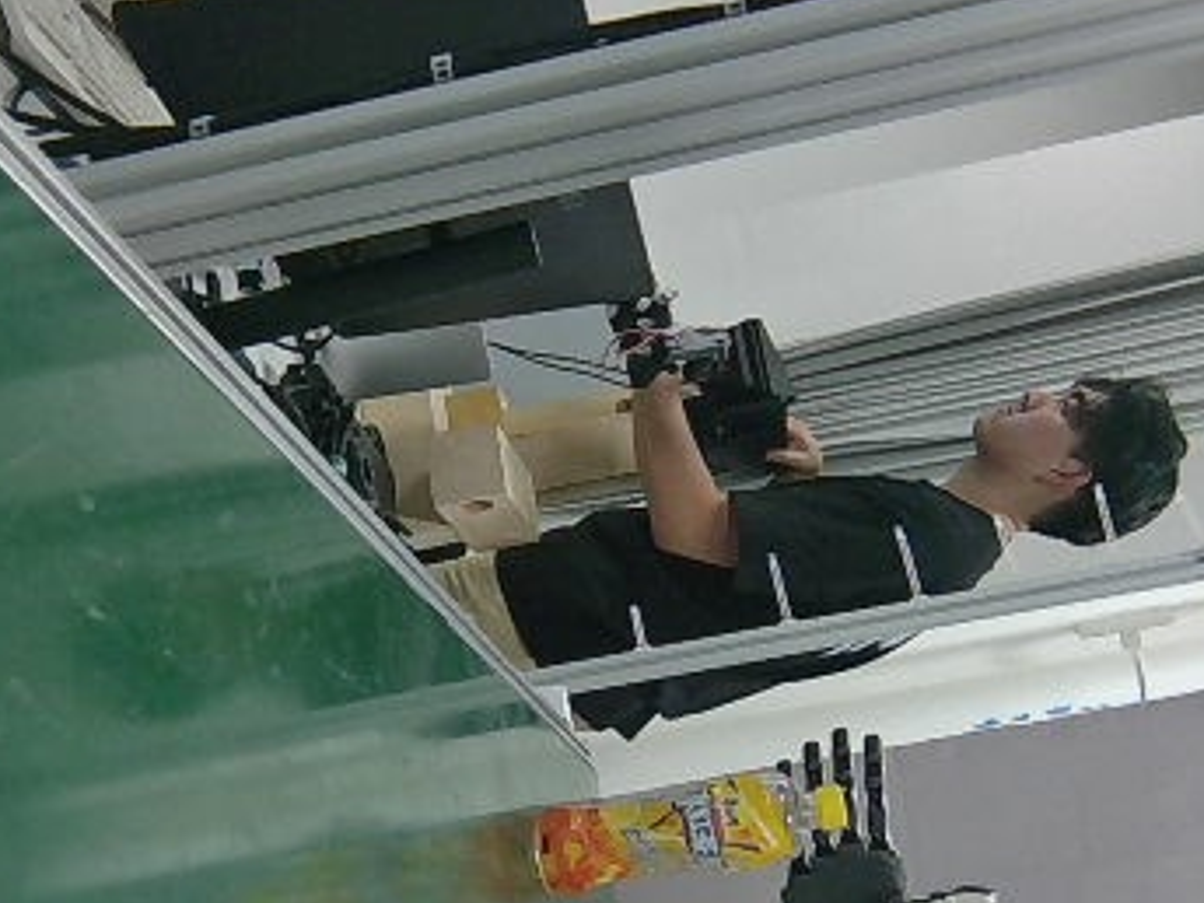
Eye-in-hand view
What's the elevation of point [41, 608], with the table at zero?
0.0cm
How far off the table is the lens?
17.7cm
